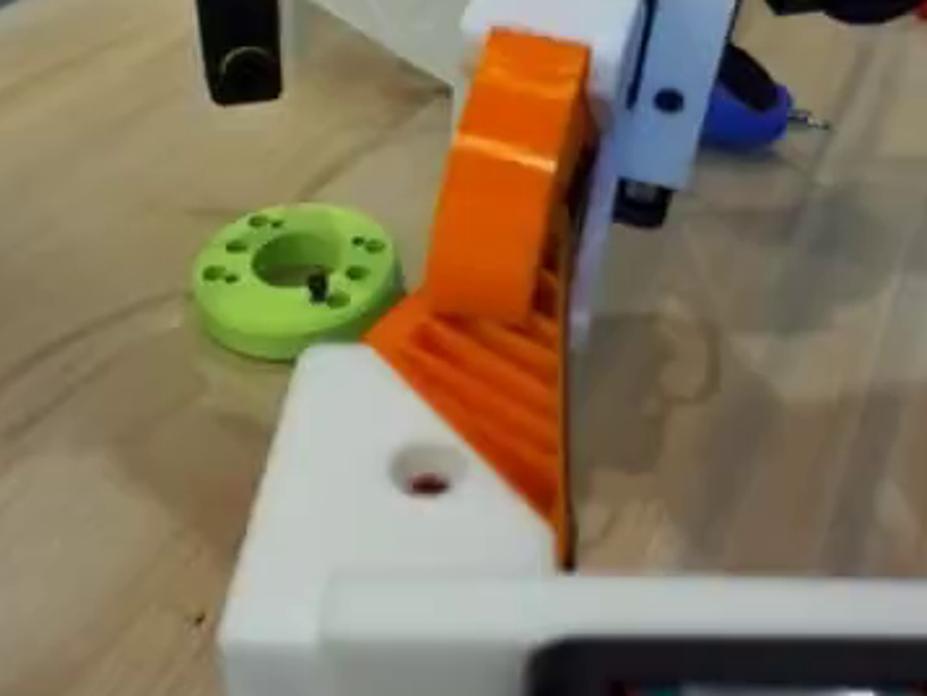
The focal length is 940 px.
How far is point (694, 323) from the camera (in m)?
0.423
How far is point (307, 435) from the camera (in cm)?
15.6
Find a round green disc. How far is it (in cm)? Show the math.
Location: (294, 268)
Opposite edges: (200, 309), (393, 247)
Apparent size = sqrt((393 - 200)**2 + (309 - 247)**2) = 203 px
Real size ~ 8.4 cm
Distance from the camera = focal length * real size / apparent size = 940 * 8.4 / 203 = 38.9 cm
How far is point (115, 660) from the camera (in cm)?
28.9
